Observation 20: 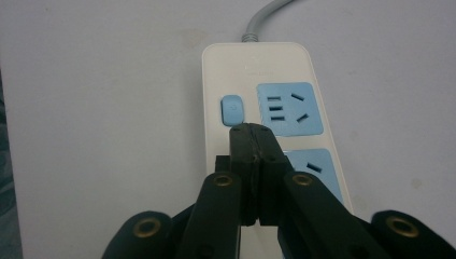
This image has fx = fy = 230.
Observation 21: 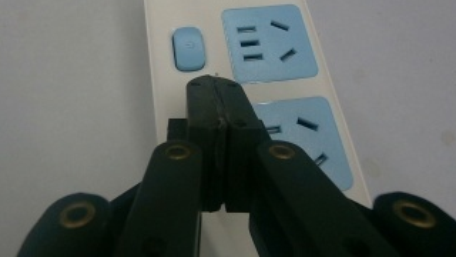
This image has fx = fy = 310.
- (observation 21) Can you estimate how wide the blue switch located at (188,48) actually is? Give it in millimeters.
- Around 12 millimeters, I'd say.
